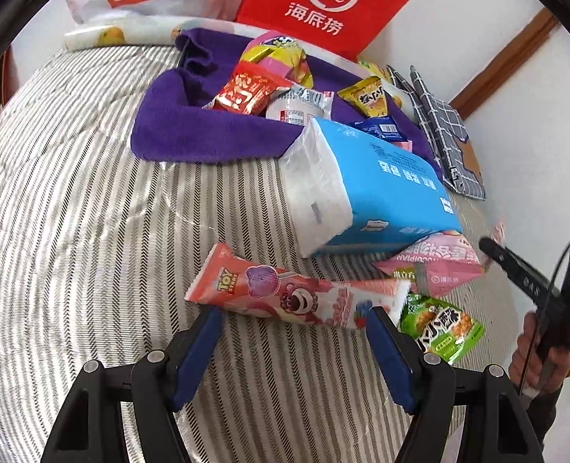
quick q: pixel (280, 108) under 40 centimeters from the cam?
yes

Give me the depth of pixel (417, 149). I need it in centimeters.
about 29.9 centimeters

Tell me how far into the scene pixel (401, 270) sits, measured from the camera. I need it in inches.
about 6.3 inches

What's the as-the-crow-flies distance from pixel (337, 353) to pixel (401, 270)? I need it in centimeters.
about 7.5 centimeters

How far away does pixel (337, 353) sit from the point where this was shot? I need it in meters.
about 0.139 meters

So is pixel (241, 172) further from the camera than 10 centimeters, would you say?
yes

